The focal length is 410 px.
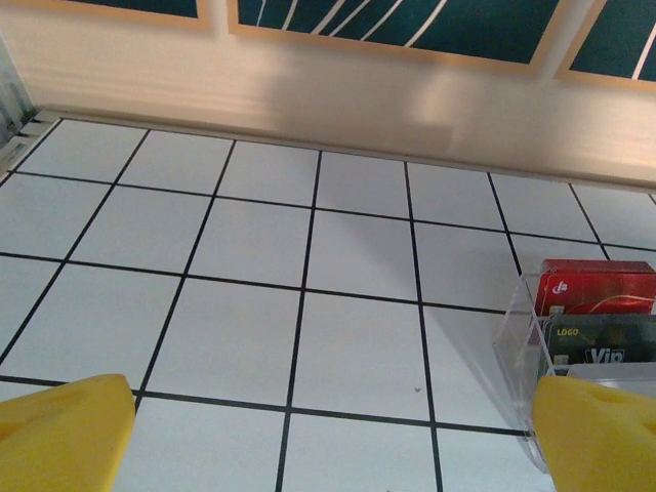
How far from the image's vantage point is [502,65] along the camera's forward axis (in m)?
0.43

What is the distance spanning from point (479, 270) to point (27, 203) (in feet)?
1.39

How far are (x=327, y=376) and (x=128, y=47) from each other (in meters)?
0.41

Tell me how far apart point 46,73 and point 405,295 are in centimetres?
47.6

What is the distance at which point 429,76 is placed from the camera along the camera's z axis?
440 millimetres

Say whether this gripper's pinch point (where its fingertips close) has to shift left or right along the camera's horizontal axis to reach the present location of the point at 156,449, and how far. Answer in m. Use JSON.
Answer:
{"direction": "left", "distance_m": 0.107}

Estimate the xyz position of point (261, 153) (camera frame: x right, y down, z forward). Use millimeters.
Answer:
(-72, -107, 457)

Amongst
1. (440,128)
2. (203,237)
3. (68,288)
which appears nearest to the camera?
(68,288)

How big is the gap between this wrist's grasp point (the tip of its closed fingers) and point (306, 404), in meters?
0.20

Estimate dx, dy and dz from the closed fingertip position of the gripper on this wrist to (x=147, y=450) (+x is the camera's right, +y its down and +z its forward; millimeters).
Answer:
(-112, 91, 154)

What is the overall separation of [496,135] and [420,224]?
17.5cm

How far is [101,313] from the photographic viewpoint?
1.006 feet

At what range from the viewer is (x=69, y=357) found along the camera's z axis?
11.07 inches

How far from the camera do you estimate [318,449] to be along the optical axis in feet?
0.85

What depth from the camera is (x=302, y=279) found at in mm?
347

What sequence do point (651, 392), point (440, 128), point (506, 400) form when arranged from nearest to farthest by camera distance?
point (651, 392)
point (506, 400)
point (440, 128)

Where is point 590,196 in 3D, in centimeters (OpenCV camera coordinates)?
(31.0, -6.1, 47.0)

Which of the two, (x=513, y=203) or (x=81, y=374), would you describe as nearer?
(x=81, y=374)

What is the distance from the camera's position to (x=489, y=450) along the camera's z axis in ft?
0.88

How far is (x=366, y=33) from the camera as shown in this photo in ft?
1.36

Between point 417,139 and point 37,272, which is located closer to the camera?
point 37,272

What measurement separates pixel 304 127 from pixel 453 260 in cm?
24.3

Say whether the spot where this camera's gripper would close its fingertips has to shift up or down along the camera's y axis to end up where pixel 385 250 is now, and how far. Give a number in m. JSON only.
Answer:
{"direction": "up", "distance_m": 0.032}

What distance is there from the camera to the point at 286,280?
1.133ft

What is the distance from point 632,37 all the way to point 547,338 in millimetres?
339

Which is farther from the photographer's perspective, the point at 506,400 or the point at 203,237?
the point at 203,237

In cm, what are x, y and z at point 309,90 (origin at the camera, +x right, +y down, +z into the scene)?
(-1.9, -17.9, 46.1)
